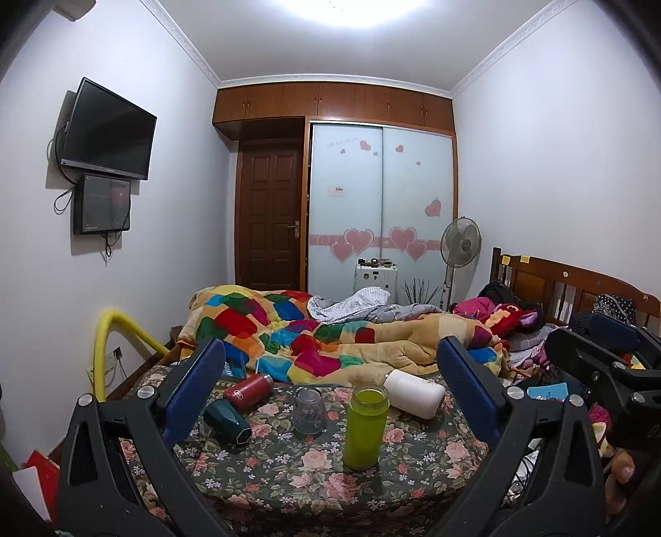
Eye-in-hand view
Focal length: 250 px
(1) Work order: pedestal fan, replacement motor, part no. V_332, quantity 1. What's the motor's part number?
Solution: The replacement motor's part number is V_332.
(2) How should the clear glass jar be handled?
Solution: Gently, with a light but secure grip.
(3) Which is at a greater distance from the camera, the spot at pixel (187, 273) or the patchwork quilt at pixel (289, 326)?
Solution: the spot at pixel (187, 273)
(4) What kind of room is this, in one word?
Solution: Bedroom
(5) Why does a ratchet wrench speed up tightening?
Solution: It turns the fastener in one direction and swings back freely, so you needn't lift it off and reset it.
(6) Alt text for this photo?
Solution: Robot grippers reach toward bottles and other containers in front of a messy bed with a colorful quilt.
